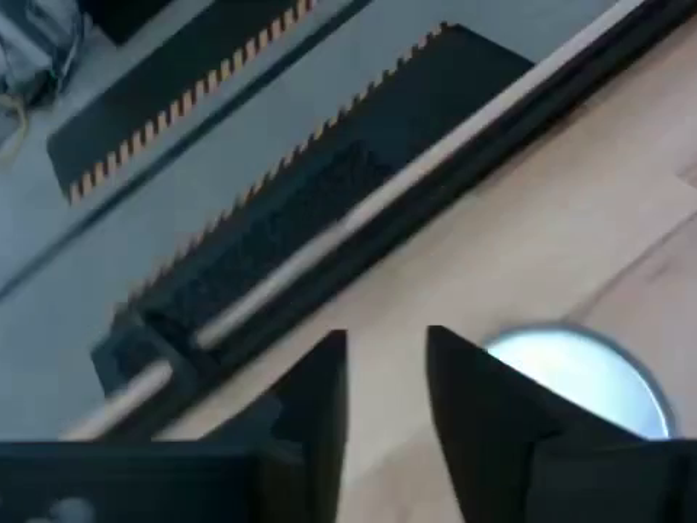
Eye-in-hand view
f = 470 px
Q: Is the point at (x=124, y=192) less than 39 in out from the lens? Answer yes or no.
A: No
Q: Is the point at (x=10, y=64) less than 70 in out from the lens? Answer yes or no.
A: No
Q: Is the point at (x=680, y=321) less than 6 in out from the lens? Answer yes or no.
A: No
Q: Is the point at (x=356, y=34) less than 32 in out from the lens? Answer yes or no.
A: No
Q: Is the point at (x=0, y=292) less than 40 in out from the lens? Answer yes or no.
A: No
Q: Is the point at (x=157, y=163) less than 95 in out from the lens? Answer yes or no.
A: Yes
